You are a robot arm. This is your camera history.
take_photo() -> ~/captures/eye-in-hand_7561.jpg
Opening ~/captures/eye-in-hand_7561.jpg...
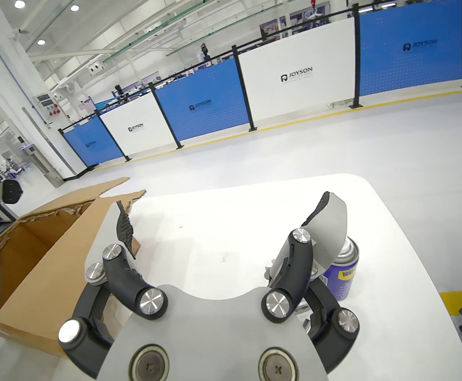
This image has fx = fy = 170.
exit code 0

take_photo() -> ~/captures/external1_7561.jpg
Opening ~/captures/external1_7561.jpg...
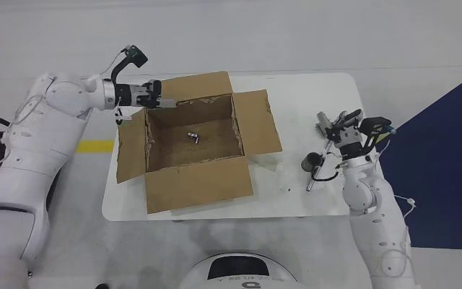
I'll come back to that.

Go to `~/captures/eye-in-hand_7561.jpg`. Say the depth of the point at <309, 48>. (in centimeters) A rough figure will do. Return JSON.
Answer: {"value_cm": 201}
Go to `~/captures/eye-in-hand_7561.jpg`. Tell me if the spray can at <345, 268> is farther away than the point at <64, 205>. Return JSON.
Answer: {"value": false}
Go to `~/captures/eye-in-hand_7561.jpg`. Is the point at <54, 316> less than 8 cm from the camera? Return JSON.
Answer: {"value": false}
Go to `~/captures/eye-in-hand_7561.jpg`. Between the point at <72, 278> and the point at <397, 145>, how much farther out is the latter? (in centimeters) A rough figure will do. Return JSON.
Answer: {"value_cm": 119}
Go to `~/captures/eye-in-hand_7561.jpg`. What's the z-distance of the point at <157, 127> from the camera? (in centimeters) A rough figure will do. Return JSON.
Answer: {"value_cm": 312}
